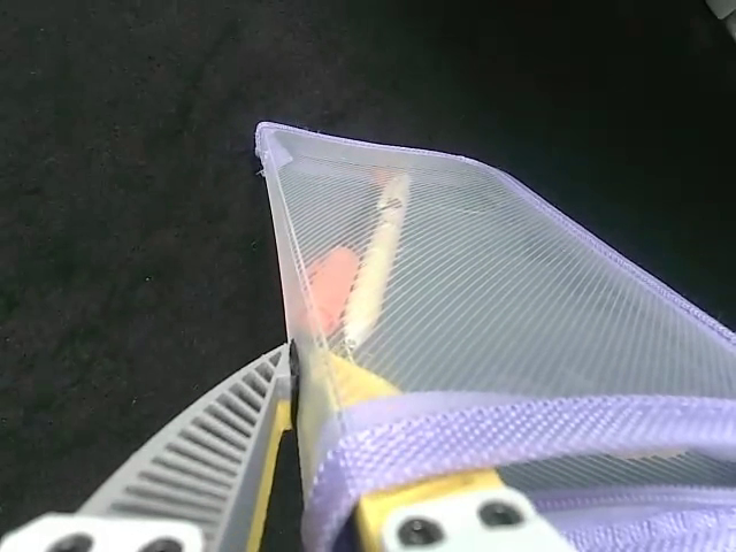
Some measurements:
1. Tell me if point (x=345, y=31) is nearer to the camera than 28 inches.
yes
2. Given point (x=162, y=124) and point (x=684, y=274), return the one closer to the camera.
point (x=162, y=124)
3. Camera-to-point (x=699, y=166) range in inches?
12.4
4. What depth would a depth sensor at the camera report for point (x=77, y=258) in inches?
9.6
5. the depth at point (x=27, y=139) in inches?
9.7
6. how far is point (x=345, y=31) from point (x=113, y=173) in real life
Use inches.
5.6
